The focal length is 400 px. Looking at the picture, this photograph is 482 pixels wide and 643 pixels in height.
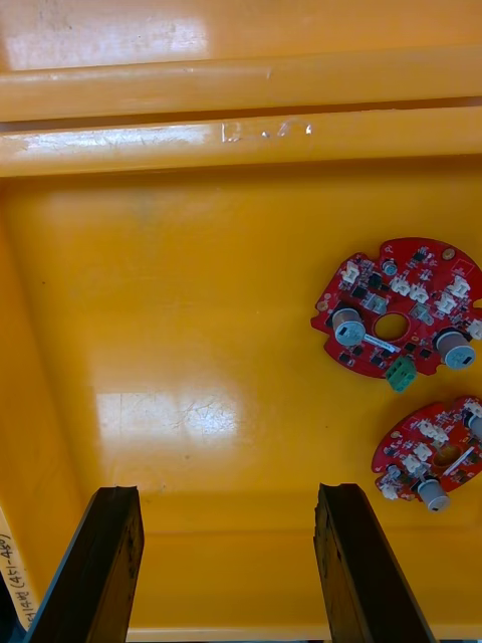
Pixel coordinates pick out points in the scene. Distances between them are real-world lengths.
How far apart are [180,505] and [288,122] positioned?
272 mm

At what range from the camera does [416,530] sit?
0.30 meters

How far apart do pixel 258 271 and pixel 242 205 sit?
3.7 centimetres

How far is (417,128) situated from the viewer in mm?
134

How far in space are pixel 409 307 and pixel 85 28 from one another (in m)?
0.21

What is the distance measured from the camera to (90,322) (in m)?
0.24

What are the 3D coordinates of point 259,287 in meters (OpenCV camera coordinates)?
(0.016, -0.014, 0.225)

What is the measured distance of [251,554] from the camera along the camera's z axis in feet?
0.96

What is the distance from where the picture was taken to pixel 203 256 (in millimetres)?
218

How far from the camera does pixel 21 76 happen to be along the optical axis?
0.13m

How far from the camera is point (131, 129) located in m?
0.14

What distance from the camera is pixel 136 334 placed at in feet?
0.78

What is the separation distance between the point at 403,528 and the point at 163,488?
187 mm

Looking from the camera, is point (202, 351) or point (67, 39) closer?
point (67, 39)

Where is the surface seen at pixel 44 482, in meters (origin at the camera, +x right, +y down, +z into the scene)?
(-0.118, 0.108, 0.247)

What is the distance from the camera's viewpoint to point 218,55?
18.1 centimetres

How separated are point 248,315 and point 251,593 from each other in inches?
7.82

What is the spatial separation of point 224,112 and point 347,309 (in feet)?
0.41

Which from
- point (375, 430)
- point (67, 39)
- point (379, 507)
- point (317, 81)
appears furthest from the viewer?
point (379, 507)

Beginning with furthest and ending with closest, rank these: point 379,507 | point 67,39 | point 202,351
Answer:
point 379,507, point 202,351, point 67,39

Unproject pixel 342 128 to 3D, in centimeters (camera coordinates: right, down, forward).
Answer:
(3.8, -6.3, 13.4)

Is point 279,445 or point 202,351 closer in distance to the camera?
point 202,351

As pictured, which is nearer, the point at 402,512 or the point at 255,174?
the point at 255,174
